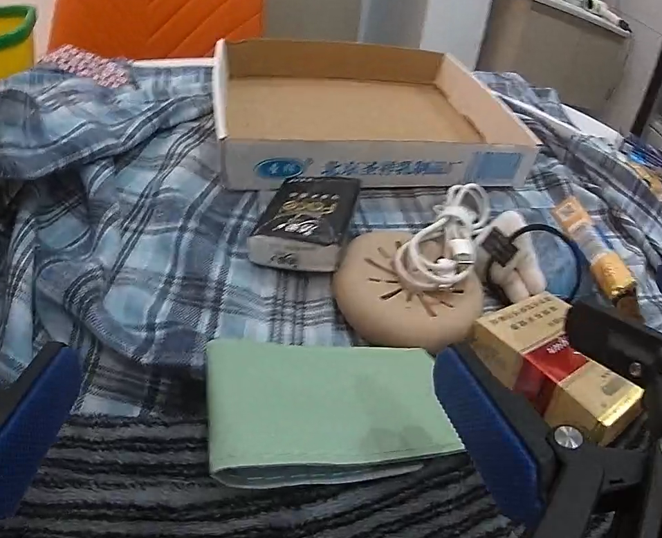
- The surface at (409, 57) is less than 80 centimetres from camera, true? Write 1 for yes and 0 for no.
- 1
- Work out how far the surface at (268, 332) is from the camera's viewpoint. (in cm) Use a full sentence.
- In camera coordinates, the surface at (268, 332) has a depth of 19.9 centimetres.
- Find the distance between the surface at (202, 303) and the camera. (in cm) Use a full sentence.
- The z-distance from the camera to the surface at (202, 303) is 20.2 centimetres.
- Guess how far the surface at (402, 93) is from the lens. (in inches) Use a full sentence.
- Relative to the camera, the surface at (402, 93) sits at a depth of 15.8 inches.
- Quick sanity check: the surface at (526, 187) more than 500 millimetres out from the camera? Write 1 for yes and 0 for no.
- 0
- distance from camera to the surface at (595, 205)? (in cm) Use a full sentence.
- The camera sees the surface at (595, 205) at a depth of 32.7 centimetres.
